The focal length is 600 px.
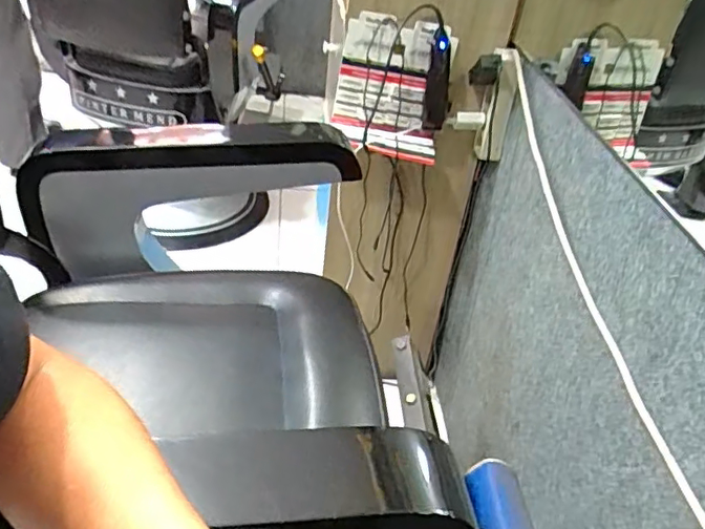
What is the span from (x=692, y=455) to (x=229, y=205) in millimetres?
1589

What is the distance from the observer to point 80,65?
1615mm

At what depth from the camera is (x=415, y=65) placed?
1058 millimetres

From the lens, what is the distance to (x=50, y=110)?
2005 mm

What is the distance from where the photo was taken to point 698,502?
57.9cm

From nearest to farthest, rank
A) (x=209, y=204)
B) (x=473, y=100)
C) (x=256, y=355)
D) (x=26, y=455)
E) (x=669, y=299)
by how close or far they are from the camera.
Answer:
(x=26, y=455) < (x=669, y=299) < (x=256, y=355) < (x=473, y=100) < (x=209, y=204)

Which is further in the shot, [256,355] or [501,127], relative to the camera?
[501,127]

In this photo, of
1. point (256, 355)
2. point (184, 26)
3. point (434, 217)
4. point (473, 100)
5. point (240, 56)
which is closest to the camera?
point (256, 355)

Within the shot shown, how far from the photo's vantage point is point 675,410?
62.0 cm

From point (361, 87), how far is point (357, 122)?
64 mm

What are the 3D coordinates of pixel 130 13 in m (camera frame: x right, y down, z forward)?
(-0.516, -0.584, 1.406)

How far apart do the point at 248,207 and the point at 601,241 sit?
1359 mm

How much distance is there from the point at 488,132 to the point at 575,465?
605 millimetres

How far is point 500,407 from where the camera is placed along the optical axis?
1101 mm

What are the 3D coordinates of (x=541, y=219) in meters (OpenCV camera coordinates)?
(0.305, -0.072, 0.973)

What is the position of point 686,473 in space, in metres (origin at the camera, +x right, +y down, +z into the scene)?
(0.332, 0.208, 0.600)

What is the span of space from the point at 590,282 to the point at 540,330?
0.573 feet

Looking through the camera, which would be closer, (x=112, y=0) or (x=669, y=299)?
(x=669, y=299)

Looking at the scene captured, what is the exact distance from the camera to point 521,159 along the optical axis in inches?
40.95

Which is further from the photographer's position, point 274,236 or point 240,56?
point 274,236

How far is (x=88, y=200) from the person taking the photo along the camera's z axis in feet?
2.782

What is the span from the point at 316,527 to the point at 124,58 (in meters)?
1.418

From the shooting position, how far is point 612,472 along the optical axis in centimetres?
73.3
